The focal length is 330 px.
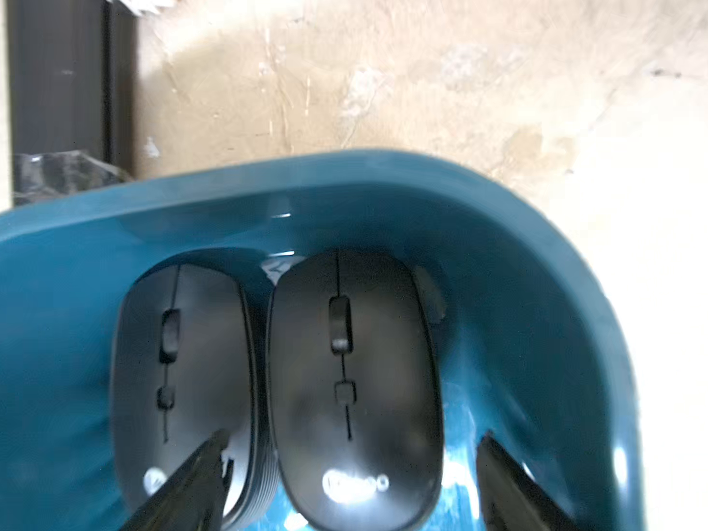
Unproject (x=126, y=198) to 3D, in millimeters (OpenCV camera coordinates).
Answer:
(-46, -12, 65)

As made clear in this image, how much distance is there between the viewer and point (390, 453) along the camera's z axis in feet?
0.319

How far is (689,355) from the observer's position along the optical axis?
0.389ft

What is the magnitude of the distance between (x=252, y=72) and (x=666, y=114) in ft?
0.480

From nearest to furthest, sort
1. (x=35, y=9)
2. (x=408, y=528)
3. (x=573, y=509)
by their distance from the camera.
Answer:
1. (x=573, y=509)
2. (x=408, y=528)
3. (x=35, y=9)

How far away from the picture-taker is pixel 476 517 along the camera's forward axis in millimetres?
127

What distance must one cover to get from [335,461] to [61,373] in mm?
97

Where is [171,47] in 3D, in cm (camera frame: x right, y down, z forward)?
(-7.3, -8.0, 12.8)

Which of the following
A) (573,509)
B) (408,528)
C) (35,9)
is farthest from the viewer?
(35,9)

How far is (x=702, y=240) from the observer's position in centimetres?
11.5

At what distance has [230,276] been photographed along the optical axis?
0.364 feet

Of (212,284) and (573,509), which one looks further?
(212,284)

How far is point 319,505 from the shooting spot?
0.101 metres

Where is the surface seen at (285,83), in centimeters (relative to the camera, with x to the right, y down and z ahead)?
(-2.6, -6.5, 12.5)

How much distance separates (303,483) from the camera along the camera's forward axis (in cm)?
10.1

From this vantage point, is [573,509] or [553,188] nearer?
[573,509]

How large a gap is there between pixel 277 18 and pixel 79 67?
0.076 meters

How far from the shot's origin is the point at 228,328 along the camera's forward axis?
0.108 metres

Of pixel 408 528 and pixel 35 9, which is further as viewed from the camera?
pixel 35 9

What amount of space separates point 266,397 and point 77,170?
10.8cm

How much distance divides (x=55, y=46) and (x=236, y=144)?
0.240 feet

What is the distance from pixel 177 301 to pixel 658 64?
177mm

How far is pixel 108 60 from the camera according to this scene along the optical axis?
119 millimetres
